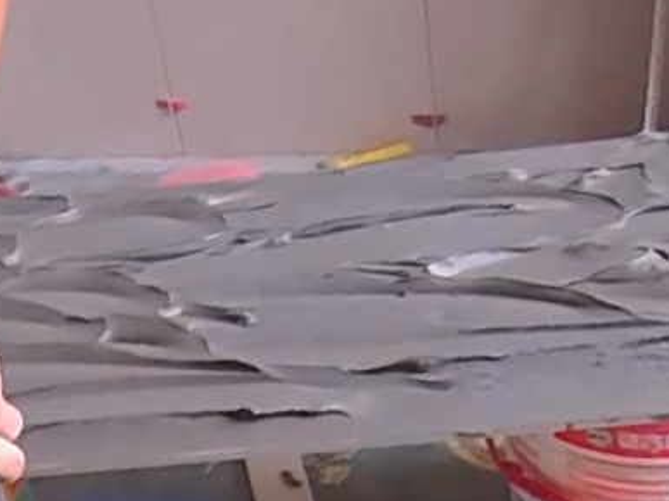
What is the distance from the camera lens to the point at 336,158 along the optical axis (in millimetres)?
2058

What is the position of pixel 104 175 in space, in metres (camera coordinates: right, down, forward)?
(-0.532, -0.175, 2.267)

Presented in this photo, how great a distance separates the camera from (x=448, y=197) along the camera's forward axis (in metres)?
1.035

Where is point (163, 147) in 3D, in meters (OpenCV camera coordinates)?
(-0.373, -0.225, 2.130)

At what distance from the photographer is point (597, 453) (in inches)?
35.45

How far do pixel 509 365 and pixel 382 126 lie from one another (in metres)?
1.285

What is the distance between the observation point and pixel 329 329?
0.846 metres

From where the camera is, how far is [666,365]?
726 mm

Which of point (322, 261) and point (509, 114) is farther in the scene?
point (509, 114)

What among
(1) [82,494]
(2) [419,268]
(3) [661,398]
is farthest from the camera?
(1) [82,494]

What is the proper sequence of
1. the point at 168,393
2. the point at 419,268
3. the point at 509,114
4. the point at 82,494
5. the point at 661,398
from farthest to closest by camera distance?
the point at 509,114, the point at 82,494, the point at 419,268, the point at 168,393, the point at 661,398

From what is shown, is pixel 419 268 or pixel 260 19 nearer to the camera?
pixel 419 268

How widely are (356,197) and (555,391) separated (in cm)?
40.6

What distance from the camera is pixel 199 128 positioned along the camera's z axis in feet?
6.942

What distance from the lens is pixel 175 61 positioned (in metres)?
2.058

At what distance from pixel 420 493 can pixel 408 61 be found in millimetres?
972

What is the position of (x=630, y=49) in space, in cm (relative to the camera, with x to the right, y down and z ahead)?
(49.1, -33.4, 157.9)

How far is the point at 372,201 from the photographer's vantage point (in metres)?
1.056

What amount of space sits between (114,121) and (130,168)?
0.149 m

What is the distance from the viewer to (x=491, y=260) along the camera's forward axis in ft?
2.982

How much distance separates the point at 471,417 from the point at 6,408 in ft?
1.074

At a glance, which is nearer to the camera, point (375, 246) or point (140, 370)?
point (140, 370)

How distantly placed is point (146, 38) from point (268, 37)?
0.886ft
